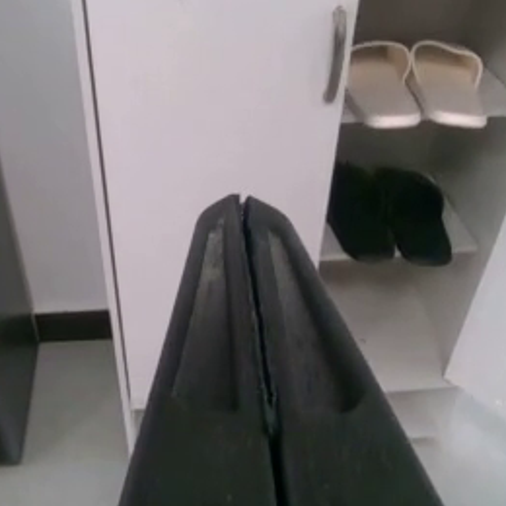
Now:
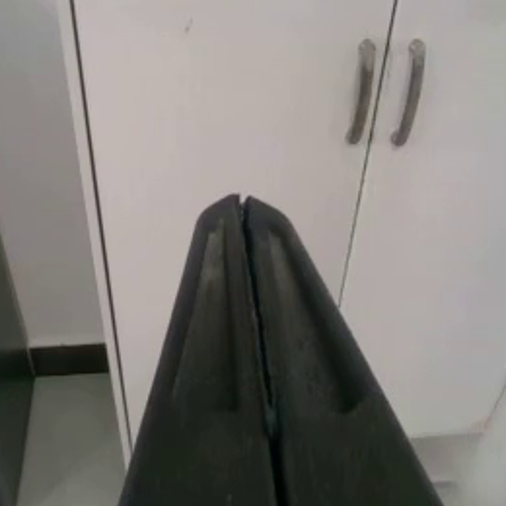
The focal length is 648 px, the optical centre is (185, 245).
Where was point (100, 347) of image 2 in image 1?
[103, 313]
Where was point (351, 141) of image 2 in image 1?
[327, 100]
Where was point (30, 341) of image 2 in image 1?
[35, 307]
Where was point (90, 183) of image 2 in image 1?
[95, 137]
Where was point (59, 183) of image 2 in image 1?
[64, 154]
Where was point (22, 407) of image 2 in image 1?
[27, 368]
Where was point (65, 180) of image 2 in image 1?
[70, 150]
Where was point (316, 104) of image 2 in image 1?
[296, 66]
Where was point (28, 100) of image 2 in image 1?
[37, 74]
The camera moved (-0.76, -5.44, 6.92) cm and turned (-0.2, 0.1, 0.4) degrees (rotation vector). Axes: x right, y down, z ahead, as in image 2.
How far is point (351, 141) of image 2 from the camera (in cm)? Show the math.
In image 1: (327, 100)
Lens distortion: small
Without the rotation = (327, 100) rotated by (0.2, -0.1, -0.4) degrees = (325, 97)
Parallax in y = 97 - 141 = -44 px
Pixels from centre = 97 - 245 = -148 px
Depth = (focal length * move down - pixels from centre * move ahead) / parallax = (648 * (-5.44) - (-148) * 6.92) / (-44) = (-3525.12 - (-1024.16)) / (-44) = -2500.96 / (-44) = 56.8 cm
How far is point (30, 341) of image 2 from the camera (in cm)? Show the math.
In image 1: (35, 307)
Lens distortion: small
Without the rotation = (35, 307) rotated by (0.2, -0.1, -0.4) degrees = (34, 306)
Parallax in y = 306 - 341 = -35 px
Pixels from centre = 306 - 245 = 61 px
Depth = (focal length * move down - pixels from centre * move ahead) / parallax = (648 * (-5.44) - 61 * 6.92) / (-35) = (-3525.12 - 422.12) / (-35) = -3947.24 / (-35) = 112.8 cm
